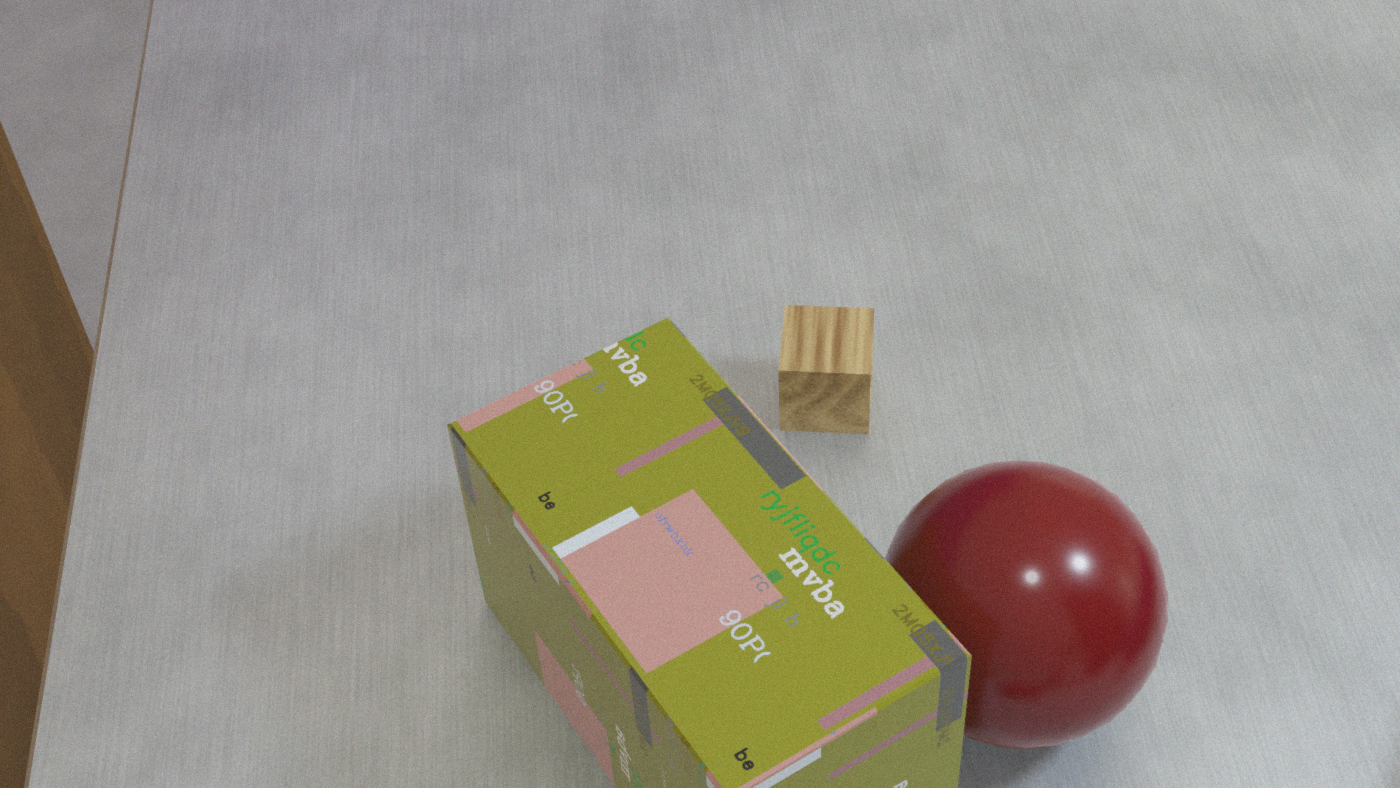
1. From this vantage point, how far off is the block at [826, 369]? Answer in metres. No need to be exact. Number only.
0.55
